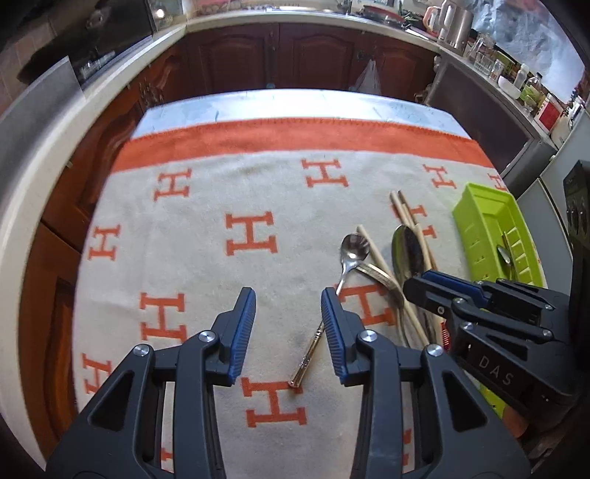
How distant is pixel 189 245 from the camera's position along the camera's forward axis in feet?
0.652

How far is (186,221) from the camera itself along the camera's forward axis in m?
0.211

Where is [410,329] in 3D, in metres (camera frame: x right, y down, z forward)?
(0.108, 0.087, 0.166)

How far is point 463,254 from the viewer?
0.205 m

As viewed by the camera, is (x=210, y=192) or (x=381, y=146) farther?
(x=381, y=146)

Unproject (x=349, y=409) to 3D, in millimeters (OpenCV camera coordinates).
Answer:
(48, 142, 134)

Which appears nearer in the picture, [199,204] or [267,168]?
[199,204]

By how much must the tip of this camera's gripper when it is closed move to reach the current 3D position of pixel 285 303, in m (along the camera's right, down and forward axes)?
(-0.002, 0.024, 0.047)

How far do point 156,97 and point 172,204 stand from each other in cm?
46.0

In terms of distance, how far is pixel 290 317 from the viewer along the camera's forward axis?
173 mm

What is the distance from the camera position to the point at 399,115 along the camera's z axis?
1.120 ft

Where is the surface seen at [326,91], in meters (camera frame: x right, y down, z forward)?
(0.070, -0.262, 0.364)

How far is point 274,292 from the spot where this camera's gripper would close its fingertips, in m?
0.055

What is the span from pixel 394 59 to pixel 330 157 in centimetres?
89.5

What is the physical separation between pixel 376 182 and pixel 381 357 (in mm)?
220

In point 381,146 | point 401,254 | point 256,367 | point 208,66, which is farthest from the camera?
point 208,66

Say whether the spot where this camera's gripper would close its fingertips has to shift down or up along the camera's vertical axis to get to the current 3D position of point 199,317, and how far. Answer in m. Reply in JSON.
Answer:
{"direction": "down", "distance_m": 0.036}

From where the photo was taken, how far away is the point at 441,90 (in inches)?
27.83

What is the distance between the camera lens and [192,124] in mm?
295

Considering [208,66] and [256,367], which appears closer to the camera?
[256,367]

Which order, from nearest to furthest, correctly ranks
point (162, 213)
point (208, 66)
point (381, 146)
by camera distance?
point (162, 213) → point (381, 146) → point (208, 66)

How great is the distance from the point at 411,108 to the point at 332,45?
57.7cm

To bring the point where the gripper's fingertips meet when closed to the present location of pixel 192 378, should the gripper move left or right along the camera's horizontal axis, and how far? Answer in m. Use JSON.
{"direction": "left", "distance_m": 0.030}

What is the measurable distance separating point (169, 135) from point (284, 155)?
177 mm

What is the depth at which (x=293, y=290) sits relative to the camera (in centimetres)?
18.4

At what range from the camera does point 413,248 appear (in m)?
0.183

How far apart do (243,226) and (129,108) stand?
41.1 cm
